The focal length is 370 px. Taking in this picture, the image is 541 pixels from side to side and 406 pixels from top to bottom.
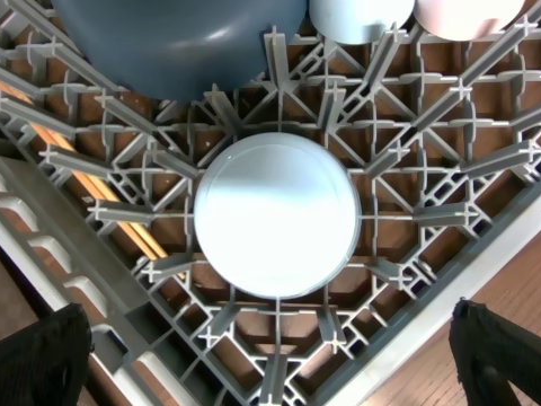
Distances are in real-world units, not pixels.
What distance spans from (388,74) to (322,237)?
16.5 cm

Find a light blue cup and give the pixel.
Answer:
(356, 14)

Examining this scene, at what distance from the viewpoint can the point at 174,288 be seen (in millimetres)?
310

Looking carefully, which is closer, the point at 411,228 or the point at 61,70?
the point at 411,228

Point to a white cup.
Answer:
[469, 14]

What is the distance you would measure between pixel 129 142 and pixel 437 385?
0.329 meters

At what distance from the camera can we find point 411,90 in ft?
0.980

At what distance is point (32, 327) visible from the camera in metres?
0.079

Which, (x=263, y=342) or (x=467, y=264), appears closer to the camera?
(x=467, y=264)

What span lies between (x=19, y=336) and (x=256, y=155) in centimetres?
16.5

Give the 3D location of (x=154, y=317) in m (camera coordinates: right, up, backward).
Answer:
(-0.093, -0.092, -0.293)

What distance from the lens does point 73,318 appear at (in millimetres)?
89

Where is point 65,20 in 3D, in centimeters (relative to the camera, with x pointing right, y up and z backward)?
(-13.3, 11.8, -23.2)

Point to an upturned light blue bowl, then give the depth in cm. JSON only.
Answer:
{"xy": [277, 214], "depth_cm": 21.9}

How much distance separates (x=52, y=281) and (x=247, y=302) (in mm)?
144

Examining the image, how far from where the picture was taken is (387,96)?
0.971 ft

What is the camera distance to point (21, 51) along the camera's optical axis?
326mm

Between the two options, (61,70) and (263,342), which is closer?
(263,342)

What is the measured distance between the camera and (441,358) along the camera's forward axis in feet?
0.982

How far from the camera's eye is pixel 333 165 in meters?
0.223
